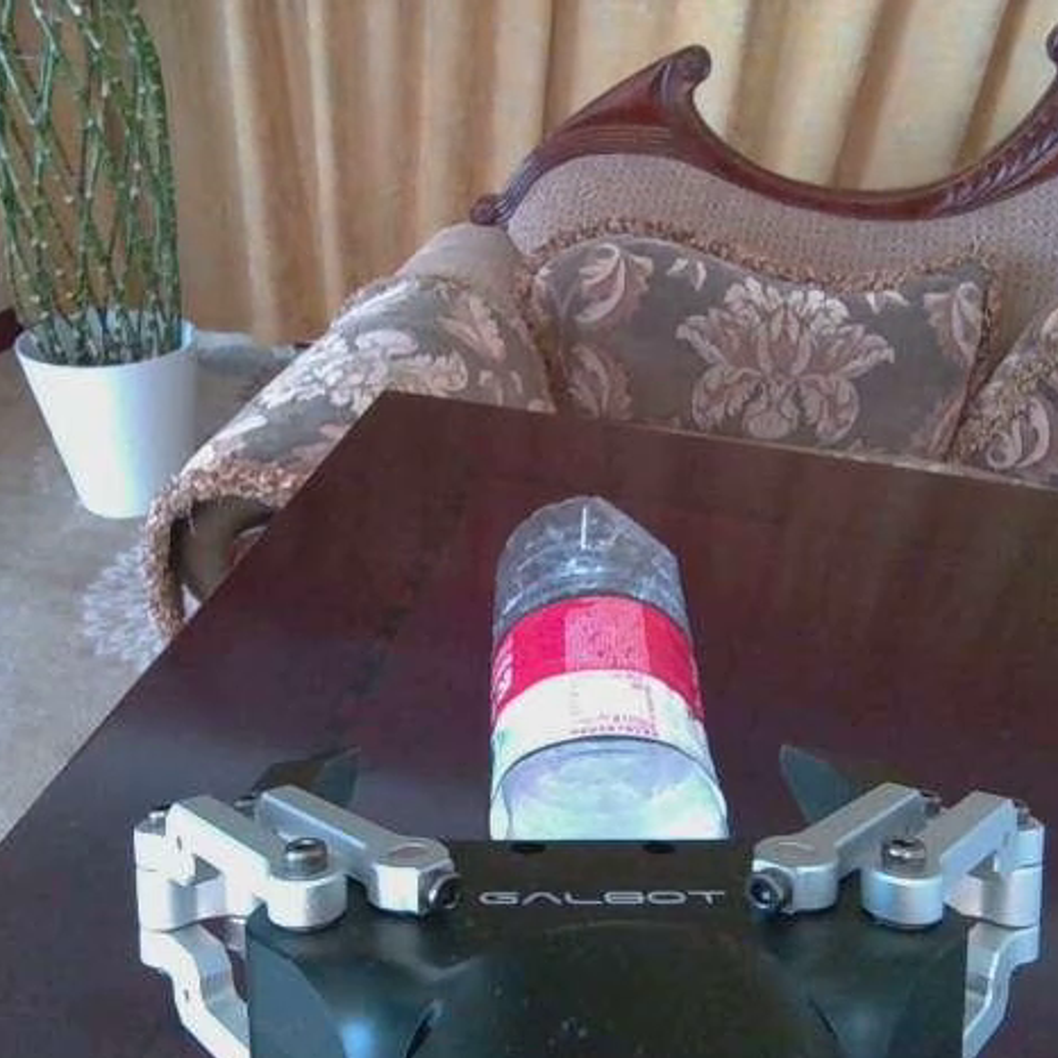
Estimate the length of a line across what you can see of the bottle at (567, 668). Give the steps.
Physical size ≈ 5.7 cm
Endpoints: (493, 668), (695, 668)
Apparent size = 695 - 493 = 202 px
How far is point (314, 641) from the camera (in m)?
0.331
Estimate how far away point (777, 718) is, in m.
0.313
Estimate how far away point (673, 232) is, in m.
1.346
